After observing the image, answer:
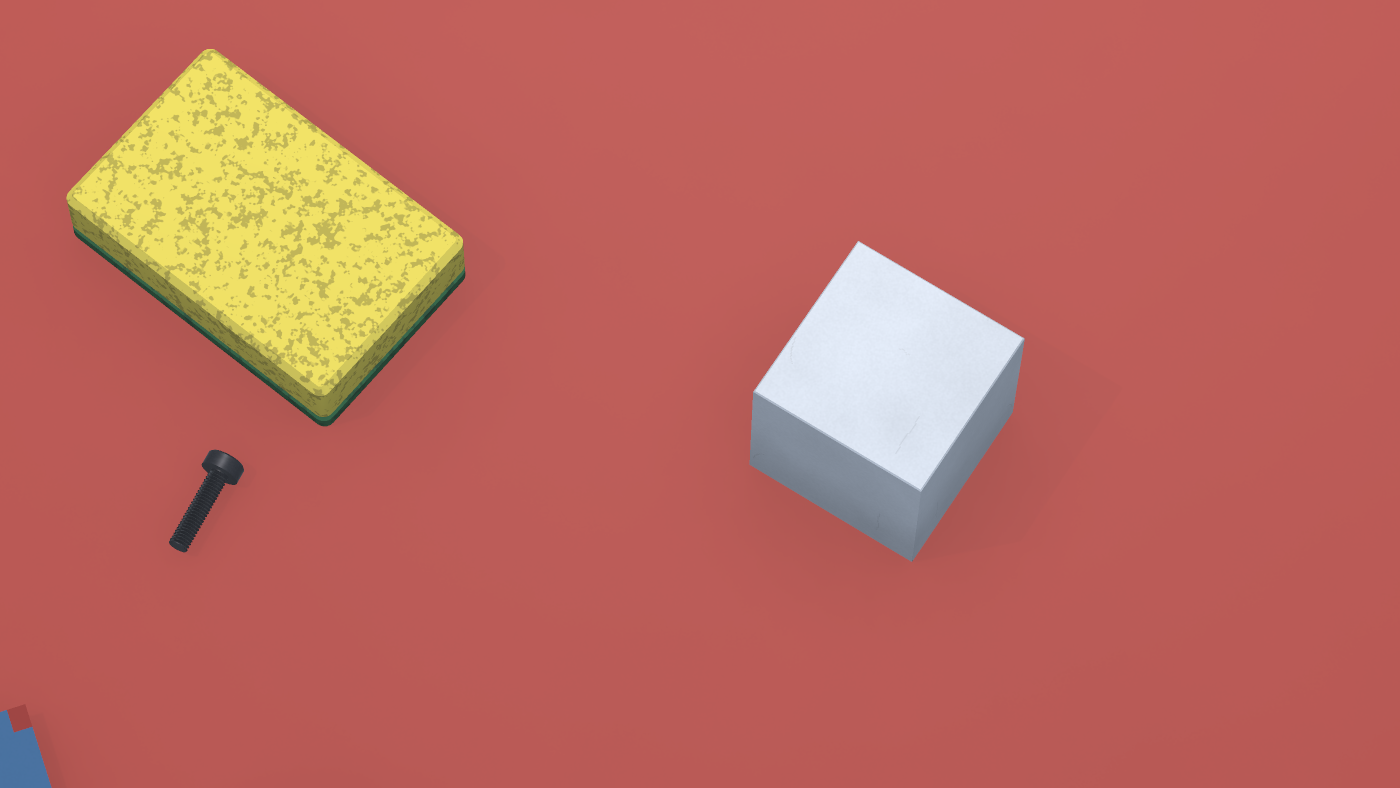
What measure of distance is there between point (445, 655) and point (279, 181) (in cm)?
14.5

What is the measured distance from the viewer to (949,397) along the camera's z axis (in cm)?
150.7

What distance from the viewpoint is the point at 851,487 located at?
5.001 ft

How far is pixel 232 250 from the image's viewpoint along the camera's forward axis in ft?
5.096

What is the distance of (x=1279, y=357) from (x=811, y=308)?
14.7 cm

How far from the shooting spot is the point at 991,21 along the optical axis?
5.289 ft

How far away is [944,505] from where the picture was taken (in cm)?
154.4

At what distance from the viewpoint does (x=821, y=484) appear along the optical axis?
153.6 centimetres

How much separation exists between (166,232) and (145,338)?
0.034 meters

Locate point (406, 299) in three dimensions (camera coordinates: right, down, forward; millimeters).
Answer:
(-83, -27, 1549)

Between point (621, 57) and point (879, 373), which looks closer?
point (879, 373)

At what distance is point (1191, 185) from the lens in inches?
62.69

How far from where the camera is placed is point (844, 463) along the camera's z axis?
1.512 m

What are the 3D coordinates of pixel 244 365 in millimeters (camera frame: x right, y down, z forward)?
(-130, -8, 1564)

